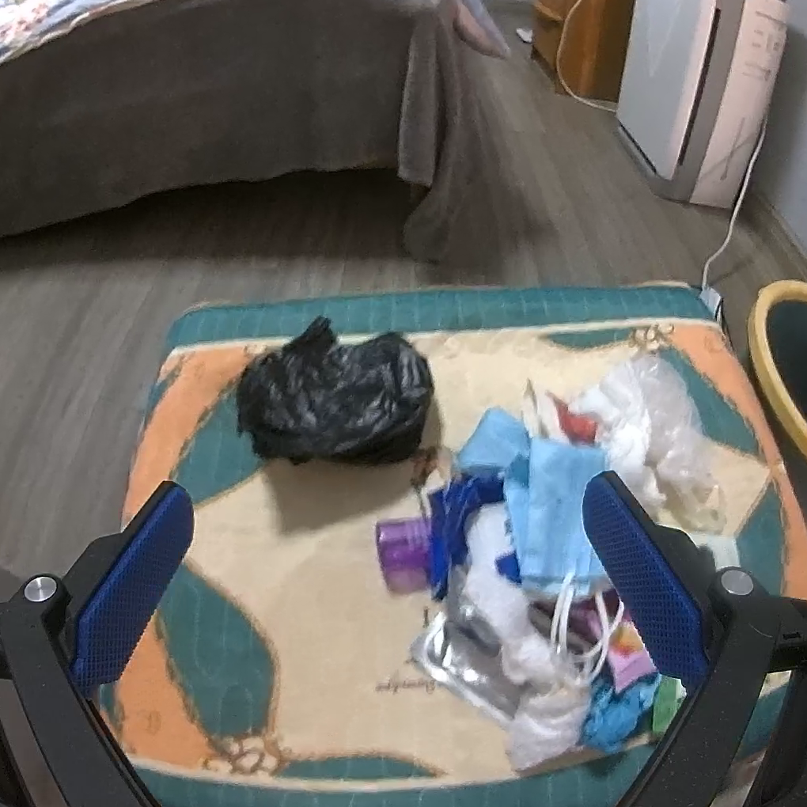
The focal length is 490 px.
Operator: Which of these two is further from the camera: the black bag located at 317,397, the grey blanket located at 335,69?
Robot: the grey blanket
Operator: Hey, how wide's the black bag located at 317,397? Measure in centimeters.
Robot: about 13.6 centimeters
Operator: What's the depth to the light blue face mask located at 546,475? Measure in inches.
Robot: about 9.4 inches
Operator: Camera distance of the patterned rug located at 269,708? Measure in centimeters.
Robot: about 22.5 centimeters
